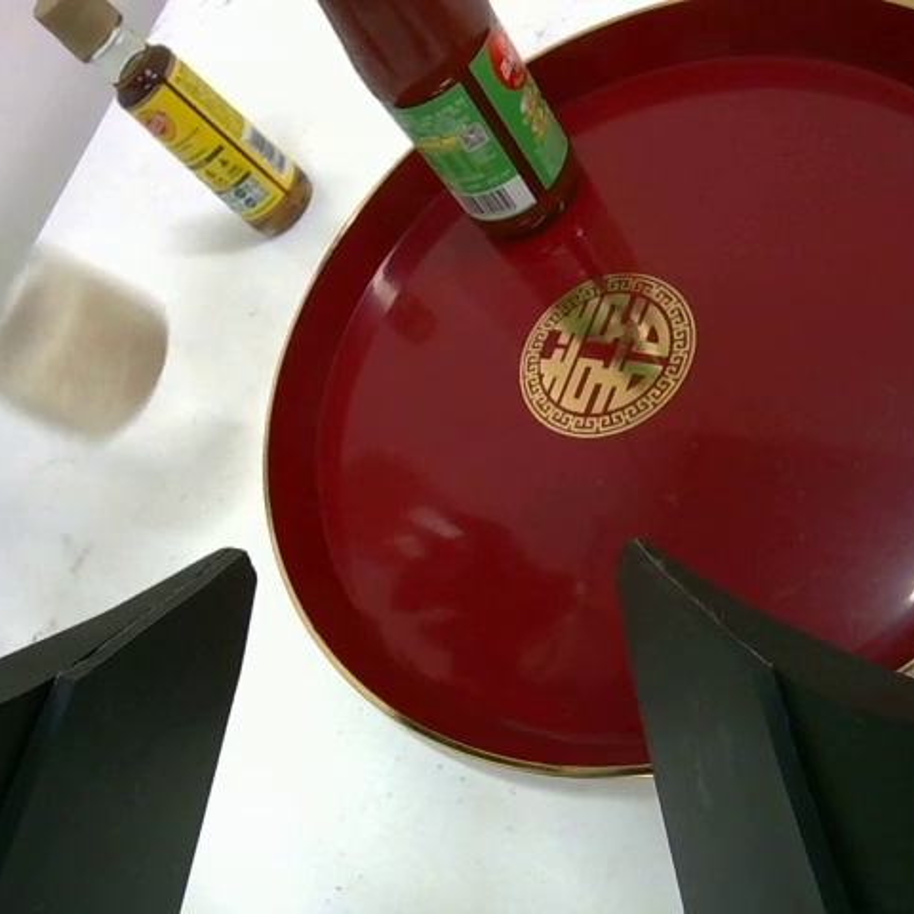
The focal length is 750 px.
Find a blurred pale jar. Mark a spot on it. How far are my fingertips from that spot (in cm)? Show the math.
Where the fingertips would meet: at (433, 560), depth ≈ 14.9 cm
Blurred pale jar: at (75, 347), depth ≈ 27.8 cm
Forward = object depth − fingertip depth = 27.8 − 14.9 = 12.9 cm
Right of the fingertips ≈ -13.8 cm
Down from the fingertips ≈ -6.3 cm
Straight-line distance = √(forward² + right² + down²) = √(12.9² + (-13.8)² + (-6.3)²) = 19.9 cm
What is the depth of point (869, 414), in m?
0.225
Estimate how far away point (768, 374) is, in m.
0.248
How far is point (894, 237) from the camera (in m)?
0.243
